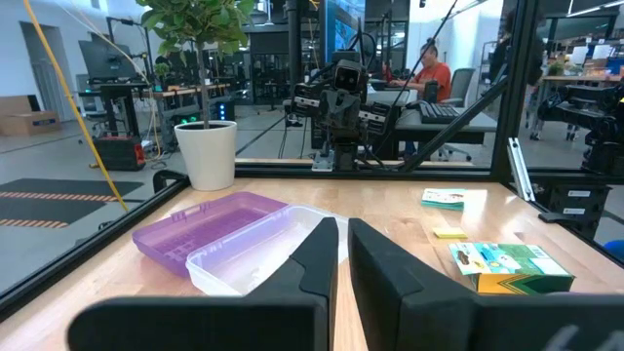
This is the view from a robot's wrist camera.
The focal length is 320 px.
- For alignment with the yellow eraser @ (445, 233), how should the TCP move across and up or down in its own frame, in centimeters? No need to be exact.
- Move the gripper 20 centimeters right and 20 centimeters down.
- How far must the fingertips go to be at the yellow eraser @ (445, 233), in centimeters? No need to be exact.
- About 44 centimeters from the yellow eraser @ (445, 233).
